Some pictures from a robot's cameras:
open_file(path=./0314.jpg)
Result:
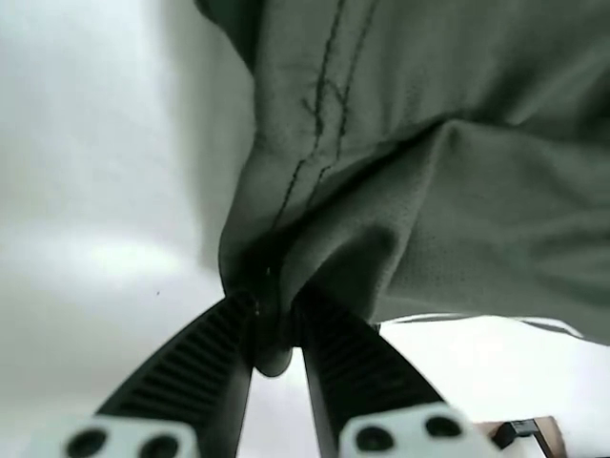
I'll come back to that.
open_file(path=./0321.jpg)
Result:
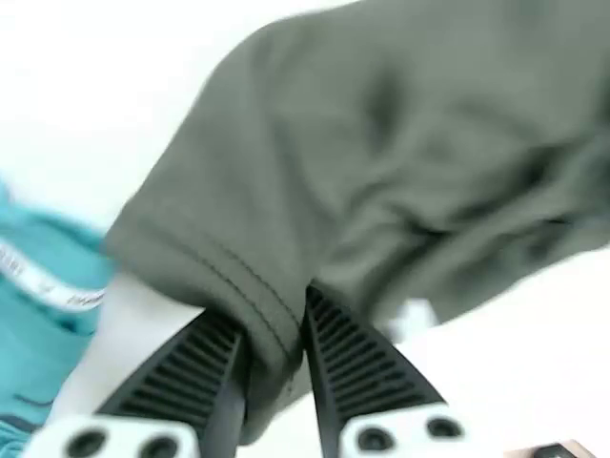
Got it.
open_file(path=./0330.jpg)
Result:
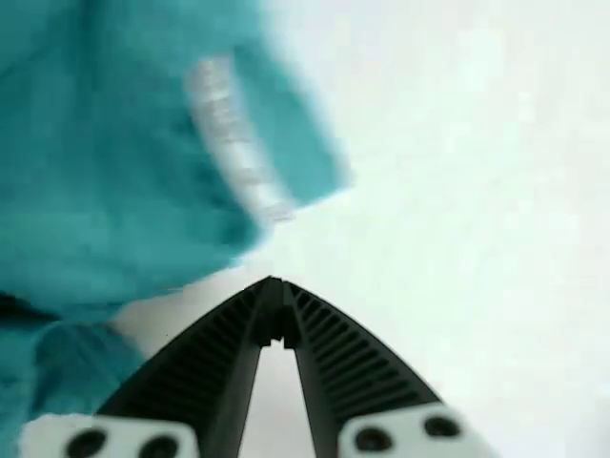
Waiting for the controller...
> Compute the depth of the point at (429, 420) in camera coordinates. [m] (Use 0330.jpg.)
Measured from the camera, the point at (429, 420) is 0.076 m away.
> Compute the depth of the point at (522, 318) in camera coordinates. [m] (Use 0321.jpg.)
The distance from the camera to the point at (522, 318) is 0.217 m.
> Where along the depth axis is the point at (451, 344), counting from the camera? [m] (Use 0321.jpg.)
Looking through the camera, the point at (451, 344) is about 0.224 m away.
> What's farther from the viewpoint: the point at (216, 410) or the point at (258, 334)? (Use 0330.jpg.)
Measured from the camera, the farther of the point at (216, 410) and the point at (258, 334) is the point at (258, 334).
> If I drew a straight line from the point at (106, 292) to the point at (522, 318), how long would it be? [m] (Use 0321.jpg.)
The segment joining the point at (106, 292) and the point at (522, 318) has a length of 0.204 m.
